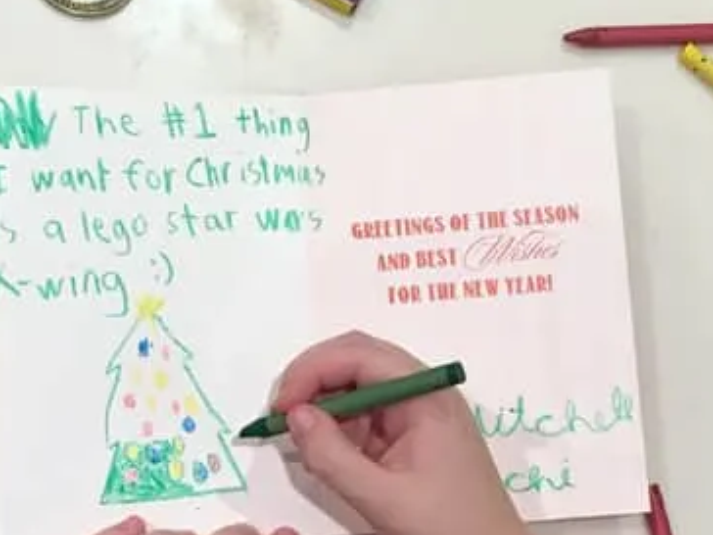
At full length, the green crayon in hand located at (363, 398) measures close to 9 centimeters.
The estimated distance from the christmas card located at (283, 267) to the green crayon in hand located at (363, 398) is 7 centimeters.
